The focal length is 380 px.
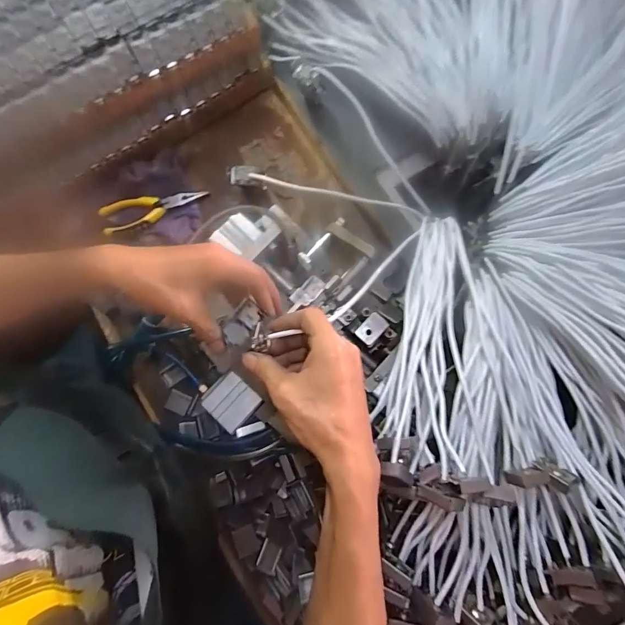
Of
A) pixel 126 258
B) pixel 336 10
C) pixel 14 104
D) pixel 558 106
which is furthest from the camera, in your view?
pixel 336 10

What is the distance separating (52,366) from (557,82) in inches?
30.07

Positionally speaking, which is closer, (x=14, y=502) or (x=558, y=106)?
(x=14, y=502)

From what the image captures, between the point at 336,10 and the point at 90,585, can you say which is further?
the point at 336,10

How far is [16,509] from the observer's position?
0.272m

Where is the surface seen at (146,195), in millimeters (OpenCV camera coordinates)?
(-231, -164, 530)

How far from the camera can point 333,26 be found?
54.0 cm

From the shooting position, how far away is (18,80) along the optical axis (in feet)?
1.387

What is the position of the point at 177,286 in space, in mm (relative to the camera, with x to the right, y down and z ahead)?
(-117, -23, 330)

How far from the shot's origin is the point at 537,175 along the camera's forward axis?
1.581ft

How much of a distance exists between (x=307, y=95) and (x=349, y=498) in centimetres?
53.4

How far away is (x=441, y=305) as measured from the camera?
0.410m

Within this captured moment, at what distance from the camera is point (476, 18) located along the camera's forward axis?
0.499m

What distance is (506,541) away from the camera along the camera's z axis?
399 millimetres

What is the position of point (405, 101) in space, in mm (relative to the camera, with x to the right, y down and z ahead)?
(131, -298, 528)

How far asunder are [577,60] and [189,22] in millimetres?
475

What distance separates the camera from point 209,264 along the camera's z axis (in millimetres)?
332

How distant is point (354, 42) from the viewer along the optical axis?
0.530m

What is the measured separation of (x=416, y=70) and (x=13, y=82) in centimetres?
49.0

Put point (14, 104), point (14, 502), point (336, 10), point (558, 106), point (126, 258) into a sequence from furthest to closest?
point (336, 10) > point (558, 106) > point (14, 104) > point (126, 258) > point (14, 502)

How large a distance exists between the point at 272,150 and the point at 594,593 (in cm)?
61.7

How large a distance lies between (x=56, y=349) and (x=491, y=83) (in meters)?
0.701
